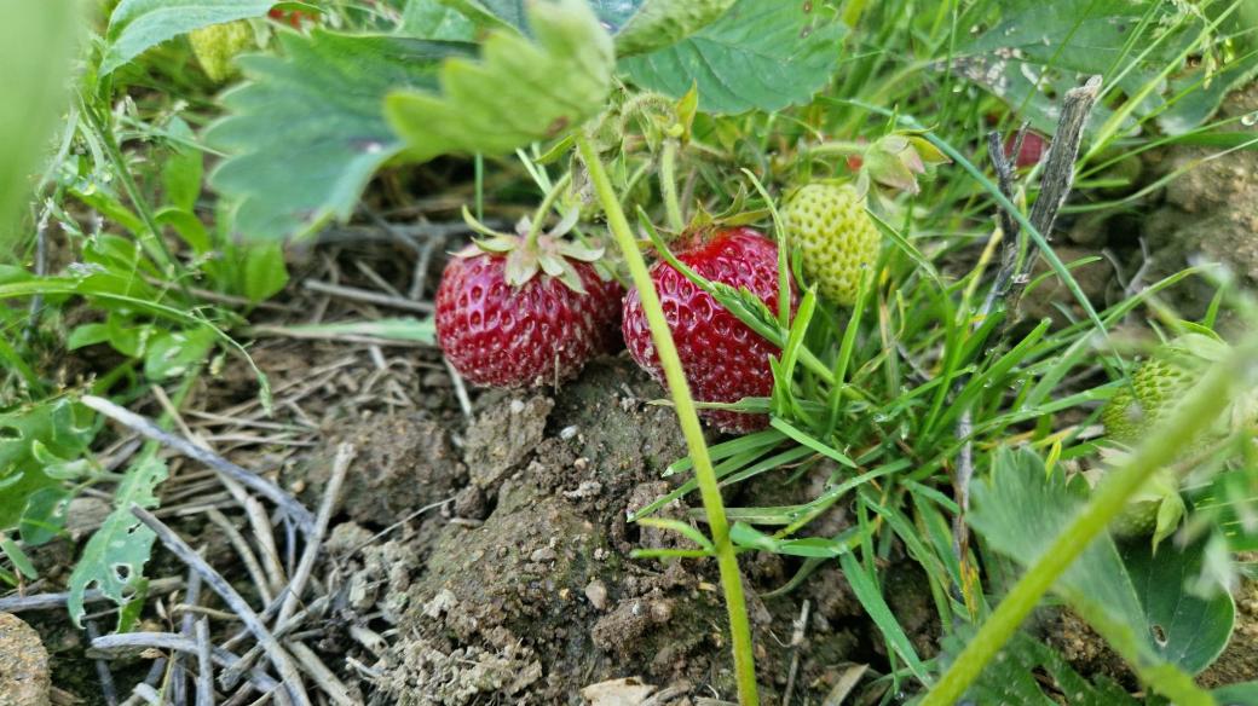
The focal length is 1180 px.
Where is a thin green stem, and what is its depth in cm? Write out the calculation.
Position in the image: (687, 421)
Opposite edges: (581, 134), (757, 702)
Span in pixels = √((757 - 581)² + (702 - 134)²) = 595 px
Physical span ≈ 8.1 cm
Distance from the camera = focal length · physical span / span in pixels = 1180 · 8.1 / 595 = 16.1 cm
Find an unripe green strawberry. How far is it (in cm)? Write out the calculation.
Position in the image: (831, 237)
Opposite edges: (814, 183), (853, 302)
Span in pixels = √((853 - 814)² + (302 - 183)²) = 125 px
Physical span ≈ 2.3 cm
Distance from the camera = focal length · physical span / span in pixels = 1180 · 2.3 / 125 = 21.7 cm
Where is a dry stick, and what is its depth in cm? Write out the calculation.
Position in the image: (1009, 260)
Opposite edges: (956, 554), (1089, 79)
Span in pixels = √((1089 - 956)² + (554 - 79)²) = 493 px
Physical span ≈ 8.4 cm
Distance from the camera = focal length · physical span / span in pixels = 1180 · 8.4 / 493 = 20.1 cm
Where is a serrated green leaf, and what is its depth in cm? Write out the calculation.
Position in the image: (313, 126)
Opposite edges: (235, 224), (402, 38)
Span in pixels = √((402 - 235)² + (224 - 38)²) = 250 px
Physical span ≈ 3.1 cm
Distance from the camera = focal length · physical span / span in pixels = 1180 · 3.1 / 250 = 14.6 cm
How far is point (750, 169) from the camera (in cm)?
24.2
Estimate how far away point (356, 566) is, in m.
0.220
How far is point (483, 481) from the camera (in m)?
0.222
